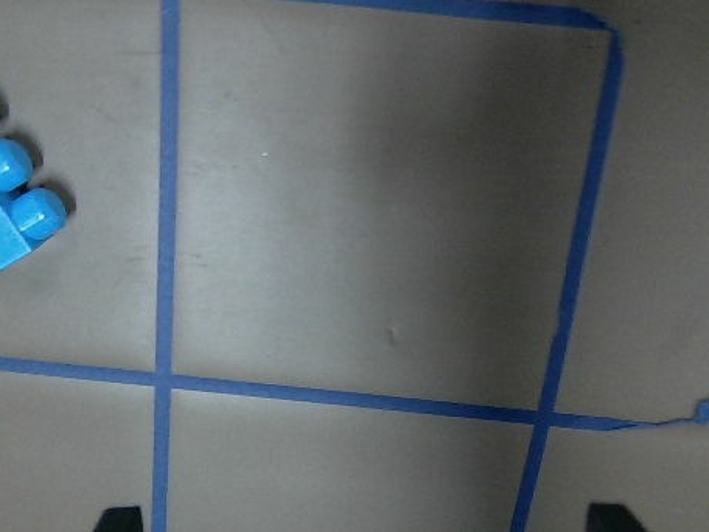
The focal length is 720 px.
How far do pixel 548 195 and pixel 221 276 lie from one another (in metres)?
0.196

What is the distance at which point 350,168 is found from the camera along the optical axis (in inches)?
16.14

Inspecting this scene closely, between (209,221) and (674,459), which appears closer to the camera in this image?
(209,221)

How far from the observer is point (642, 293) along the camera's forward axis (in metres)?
0.441

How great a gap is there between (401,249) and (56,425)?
0.249m

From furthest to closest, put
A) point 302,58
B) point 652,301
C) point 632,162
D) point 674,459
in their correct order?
point 674,459
point 652,301
point 632,162
point 302,58

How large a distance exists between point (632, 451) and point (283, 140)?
0.298 m

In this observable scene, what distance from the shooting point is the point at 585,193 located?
16.52 inches

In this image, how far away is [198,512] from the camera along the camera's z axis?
1.579 ft

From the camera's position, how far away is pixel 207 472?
471 millimetres

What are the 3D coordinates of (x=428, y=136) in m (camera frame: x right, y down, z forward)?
(0.041, -0.073, 0.406)

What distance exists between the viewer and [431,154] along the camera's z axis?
1.343 ft

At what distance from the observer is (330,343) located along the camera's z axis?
1.459 ft

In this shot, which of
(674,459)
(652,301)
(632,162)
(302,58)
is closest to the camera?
(302,58)

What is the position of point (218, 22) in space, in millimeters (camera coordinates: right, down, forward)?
(-73, -131, 382)

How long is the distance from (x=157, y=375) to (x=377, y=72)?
0.228 metres

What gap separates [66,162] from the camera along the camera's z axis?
404 mm

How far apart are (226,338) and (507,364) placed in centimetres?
17.5

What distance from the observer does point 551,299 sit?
0.440m

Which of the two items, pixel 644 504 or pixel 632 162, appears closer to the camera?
pixel 632 162

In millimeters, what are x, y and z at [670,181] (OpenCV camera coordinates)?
(179, -48, 419)

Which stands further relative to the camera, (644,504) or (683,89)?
(644,504)

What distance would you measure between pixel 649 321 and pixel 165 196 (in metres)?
0.298
